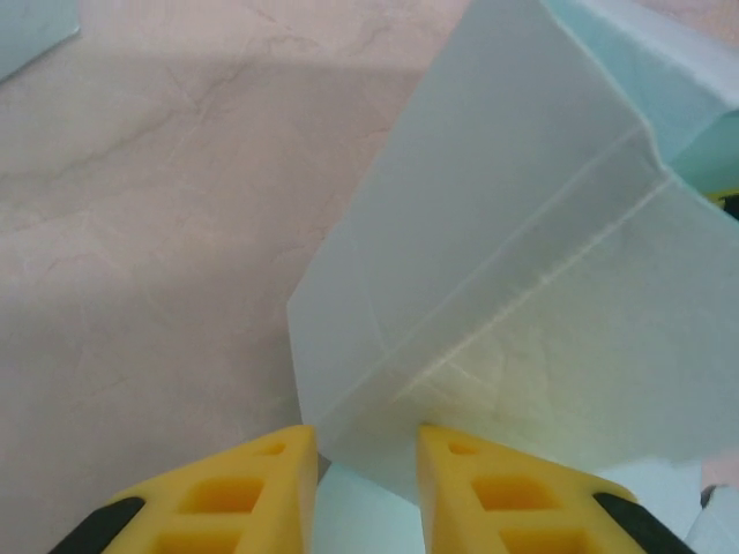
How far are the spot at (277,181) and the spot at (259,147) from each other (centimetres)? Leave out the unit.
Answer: 1.7
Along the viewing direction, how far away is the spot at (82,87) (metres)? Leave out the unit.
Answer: 0.161
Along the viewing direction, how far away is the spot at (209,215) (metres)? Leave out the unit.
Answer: 0.162
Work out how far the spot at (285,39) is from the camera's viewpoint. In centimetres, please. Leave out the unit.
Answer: 21.0
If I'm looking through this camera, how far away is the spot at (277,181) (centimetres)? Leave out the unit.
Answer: 17.9
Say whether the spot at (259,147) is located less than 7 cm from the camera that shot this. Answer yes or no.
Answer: No.
